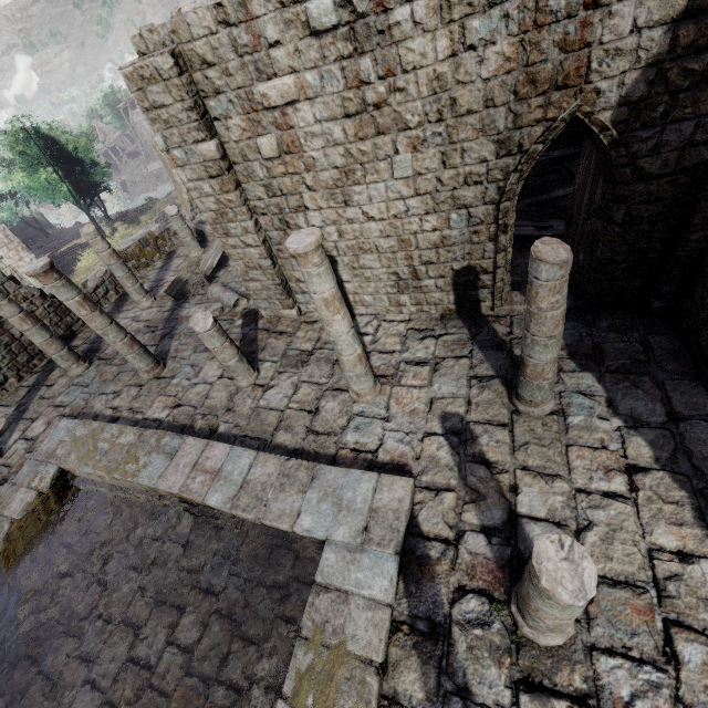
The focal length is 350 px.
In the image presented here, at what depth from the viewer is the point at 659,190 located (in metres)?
6.11

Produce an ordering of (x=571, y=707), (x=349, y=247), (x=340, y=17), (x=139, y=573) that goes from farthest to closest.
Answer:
(x=349, y=247) > (x=139, y=573) > (x=340, y=17) > (x=571, y=707)

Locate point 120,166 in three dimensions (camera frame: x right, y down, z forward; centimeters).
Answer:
(-4945, -3963, 7481)

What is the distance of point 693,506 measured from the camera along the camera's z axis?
16.7ft

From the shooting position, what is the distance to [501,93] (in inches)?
228

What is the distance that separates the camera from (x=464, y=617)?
4.91m

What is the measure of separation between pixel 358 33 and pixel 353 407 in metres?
6.79

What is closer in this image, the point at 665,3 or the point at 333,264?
the point at 665,3

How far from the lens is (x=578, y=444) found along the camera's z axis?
6109mm

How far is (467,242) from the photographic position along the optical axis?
7844 mm

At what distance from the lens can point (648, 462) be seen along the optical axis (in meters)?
5.62

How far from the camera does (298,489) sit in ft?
21.6

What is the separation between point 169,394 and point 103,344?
5298 millimetres

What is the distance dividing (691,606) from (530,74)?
773 centimetres

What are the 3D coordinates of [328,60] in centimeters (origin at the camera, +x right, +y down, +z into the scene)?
(-45, -507, 611)

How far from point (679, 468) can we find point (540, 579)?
13.3 feet

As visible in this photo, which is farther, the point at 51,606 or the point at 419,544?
the point at 51,606

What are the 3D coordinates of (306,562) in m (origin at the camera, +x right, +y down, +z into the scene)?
(-0.83, 3.67, 6.22)

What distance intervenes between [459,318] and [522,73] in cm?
500

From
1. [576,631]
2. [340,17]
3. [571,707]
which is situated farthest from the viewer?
[340,17]

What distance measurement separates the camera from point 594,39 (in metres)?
5.05

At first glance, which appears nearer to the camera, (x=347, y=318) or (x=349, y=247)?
(x=347, y=318)

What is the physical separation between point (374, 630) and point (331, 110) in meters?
8.56
